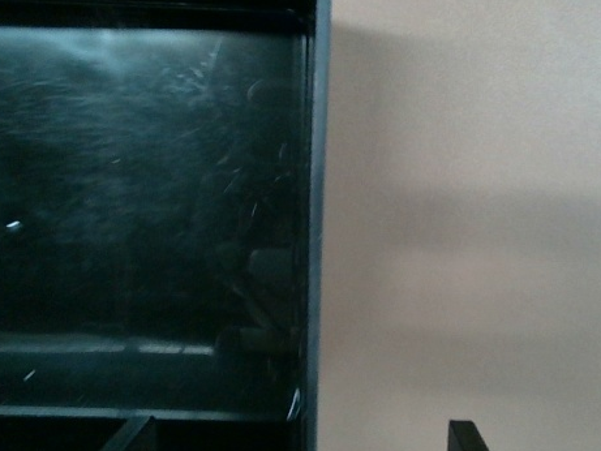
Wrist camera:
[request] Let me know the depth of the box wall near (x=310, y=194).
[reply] Measured from the camera, the box wall near (x=310, y=194) is 14.2 cm away.
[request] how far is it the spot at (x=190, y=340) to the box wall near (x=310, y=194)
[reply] In the real scene, the spot at (x=190, y=340) and the box wall near (x=310, y=194) are separated by 16.8 cm, point to point.
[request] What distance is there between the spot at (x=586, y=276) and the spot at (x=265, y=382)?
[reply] In the real scene, the spot at (x=586, y=276) and the spot at (x=265, y=382) are separated by 18.7 cm, point to point.
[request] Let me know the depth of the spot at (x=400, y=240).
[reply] Measured from the camera, the spot at (x=400, y=240) is 26.2 cm away.
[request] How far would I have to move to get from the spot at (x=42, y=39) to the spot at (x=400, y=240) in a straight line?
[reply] The distance of the spot at (x=42, y=39) from the spot at (x=400, y=240) is about 19.7 cm.
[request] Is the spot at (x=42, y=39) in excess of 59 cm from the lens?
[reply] No
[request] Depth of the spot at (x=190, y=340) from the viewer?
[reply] The spot at (x=190, y=340) lies at roughly 28.0 cm from the camera.
